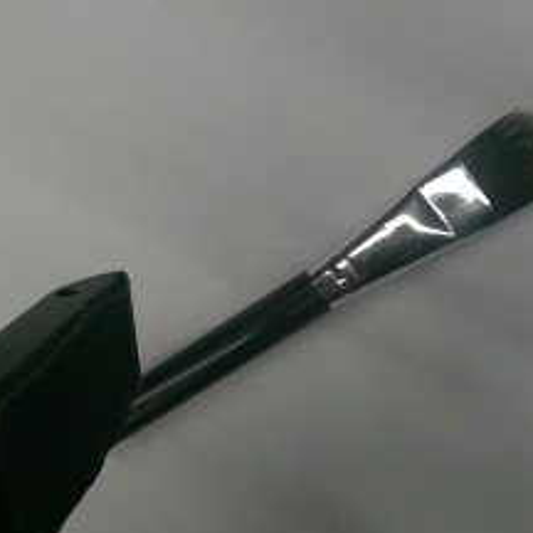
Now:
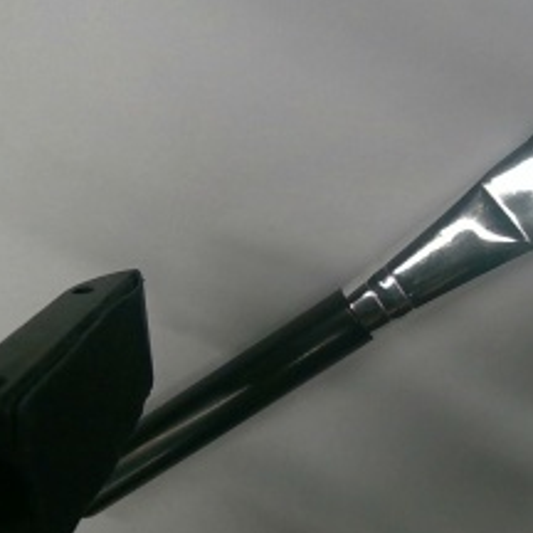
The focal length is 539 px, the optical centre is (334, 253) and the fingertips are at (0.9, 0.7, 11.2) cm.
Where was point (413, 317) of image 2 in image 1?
[364, 292]
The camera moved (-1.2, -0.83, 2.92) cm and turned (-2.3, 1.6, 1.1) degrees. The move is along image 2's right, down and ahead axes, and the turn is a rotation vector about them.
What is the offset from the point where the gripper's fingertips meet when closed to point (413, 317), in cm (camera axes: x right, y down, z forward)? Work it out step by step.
Same point in image 1: (364, 292)
Lens distortion: small
Corrected for the turn = (364, 292) rotated by (2.3, -1.6, -1.1) degrees = (349, 270)
Disparity in x = 349 - 413 = -64 px
Pixels from centre = 349 - 334 = 15 px
Depth = (focal length * move right - pixels from centre * move ahead) / disparity = (539 * (-1.2) - 15 * 2.92) / (-64) = (-646.8 - 43.8) / (-64) = -690.6 / (-64) = 10.8 cm
Right of the camera = (x - centre x) * depth / focal length = (413 - 334) * 10.8 / 539 = 1.6 cm
Down from the camera = (y - centre y) * depth / focal length = (317 - 253) * 10.8 / 539 = 1.3 cm
From the fingertips = (right, down, depth) - fingertips = (1.6, 1.3, 10.8) - (0.9, 0.7, 11.2) = (0.7, 0.6, -0.4) cm
Would the fingertips close on that exact spot? yes
